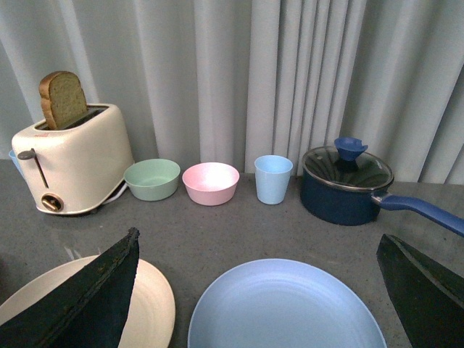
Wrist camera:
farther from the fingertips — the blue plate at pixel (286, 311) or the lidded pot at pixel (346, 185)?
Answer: the lidded pot
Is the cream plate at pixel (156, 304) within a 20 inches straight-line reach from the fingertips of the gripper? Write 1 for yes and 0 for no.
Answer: 1
